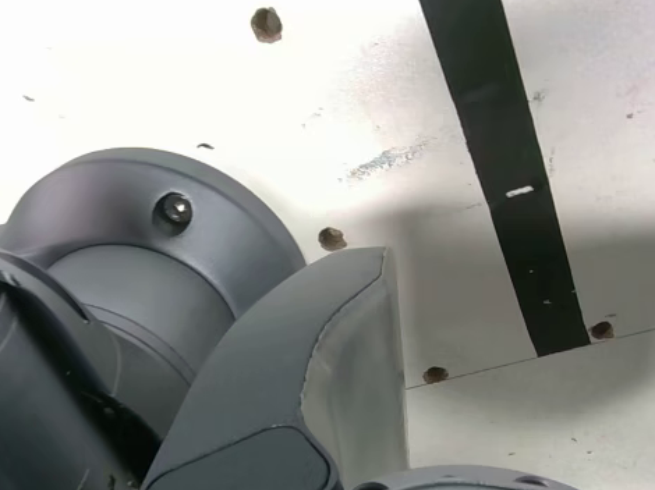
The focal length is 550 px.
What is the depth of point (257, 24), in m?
0.147
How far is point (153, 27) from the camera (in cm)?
14.9
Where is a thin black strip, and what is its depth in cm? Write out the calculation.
Position in the image: (505, 164)
Edge pixels: (474, 164), (539, 143)
Apparent span = sqrt((539 - 474)**2 + (164 - 143)**2) = 68 px
Actual span ~ 2.0 cm
Depth = focal length * actual span / apparent span = 550 * 2.0 / 68 = 16.2 cm
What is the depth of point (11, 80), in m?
0.159
